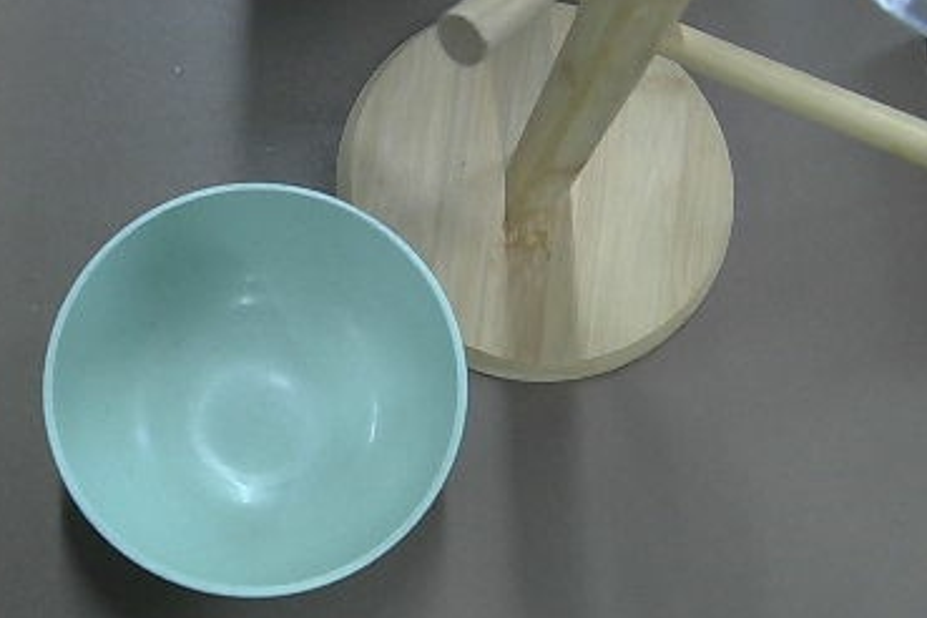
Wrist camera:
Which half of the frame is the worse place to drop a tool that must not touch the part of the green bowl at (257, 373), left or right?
Left

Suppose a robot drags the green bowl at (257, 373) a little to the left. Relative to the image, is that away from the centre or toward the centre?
Away from the centre

